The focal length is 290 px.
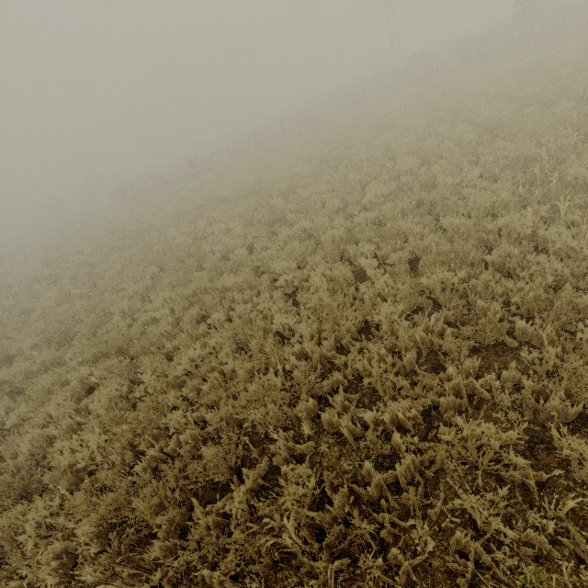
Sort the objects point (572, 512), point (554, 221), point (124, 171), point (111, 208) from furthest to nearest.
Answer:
point (124, 171) > point (111, 208) > point (554, 221) > point (572, 512)

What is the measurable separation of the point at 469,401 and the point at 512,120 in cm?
1032

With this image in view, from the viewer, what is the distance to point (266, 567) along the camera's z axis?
2959 mm

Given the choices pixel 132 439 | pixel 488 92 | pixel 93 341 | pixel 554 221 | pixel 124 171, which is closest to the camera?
pixel 132 439

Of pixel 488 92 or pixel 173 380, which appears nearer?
pixel 173 380

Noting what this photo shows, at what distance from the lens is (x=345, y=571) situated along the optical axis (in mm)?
2668

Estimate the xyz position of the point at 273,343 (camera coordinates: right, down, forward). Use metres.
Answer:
(-0.34, 0.80, 4.78)

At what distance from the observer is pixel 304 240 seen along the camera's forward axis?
8352 millimetres

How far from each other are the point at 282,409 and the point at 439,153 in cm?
975

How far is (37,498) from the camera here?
172 inches

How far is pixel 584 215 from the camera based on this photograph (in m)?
4.43

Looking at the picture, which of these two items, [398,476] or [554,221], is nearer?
[398,476]

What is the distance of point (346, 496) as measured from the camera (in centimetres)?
314

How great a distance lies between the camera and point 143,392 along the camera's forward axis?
5375mm

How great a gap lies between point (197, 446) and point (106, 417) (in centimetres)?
186

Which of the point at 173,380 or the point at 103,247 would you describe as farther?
the point at 103,247

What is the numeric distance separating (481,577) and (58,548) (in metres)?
4.68

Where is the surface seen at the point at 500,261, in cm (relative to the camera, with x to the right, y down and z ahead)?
(345, -55, 491)

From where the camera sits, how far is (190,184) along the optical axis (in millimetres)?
22891

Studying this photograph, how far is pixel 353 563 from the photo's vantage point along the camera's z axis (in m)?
2.80

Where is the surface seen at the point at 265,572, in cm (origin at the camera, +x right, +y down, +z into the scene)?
(-29, 283, 299)
